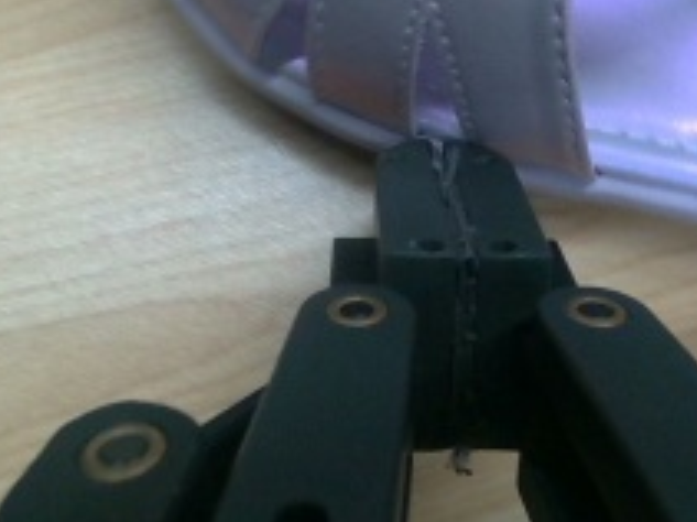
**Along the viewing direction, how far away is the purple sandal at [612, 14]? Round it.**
About 4 in

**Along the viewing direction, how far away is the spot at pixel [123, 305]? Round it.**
About 4 in

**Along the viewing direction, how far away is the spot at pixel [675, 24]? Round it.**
About 4 in

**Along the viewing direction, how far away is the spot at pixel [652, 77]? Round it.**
About 4 in

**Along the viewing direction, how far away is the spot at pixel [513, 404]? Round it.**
About 3 in

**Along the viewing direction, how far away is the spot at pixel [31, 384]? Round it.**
About 4 in

